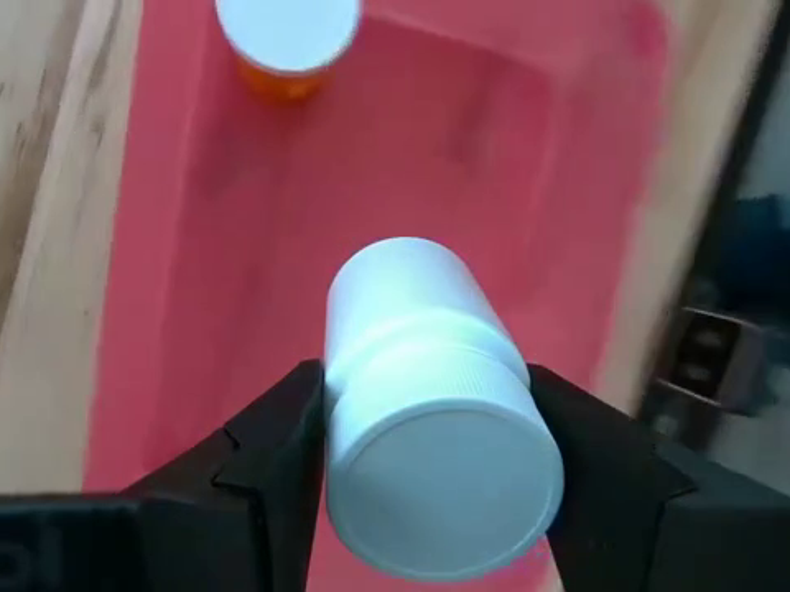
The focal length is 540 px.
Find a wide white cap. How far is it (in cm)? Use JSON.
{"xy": [288, 35], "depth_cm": 16.8}
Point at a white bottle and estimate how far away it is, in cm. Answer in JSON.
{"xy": [446, 485], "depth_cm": 7.9}
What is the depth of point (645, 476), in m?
0.064
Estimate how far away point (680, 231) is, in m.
0.292
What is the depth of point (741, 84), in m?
0.285
